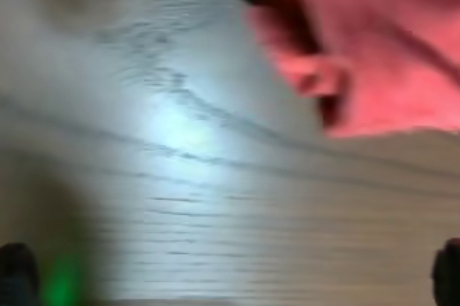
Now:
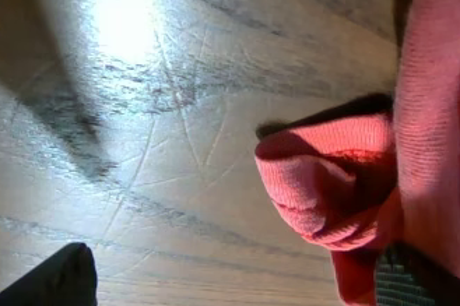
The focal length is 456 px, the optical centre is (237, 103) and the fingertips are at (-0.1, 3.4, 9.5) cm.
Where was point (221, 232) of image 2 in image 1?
[255, 129]
